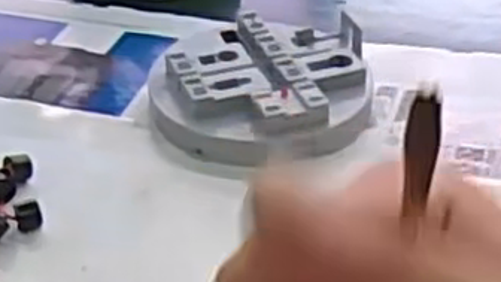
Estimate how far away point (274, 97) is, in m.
0.47
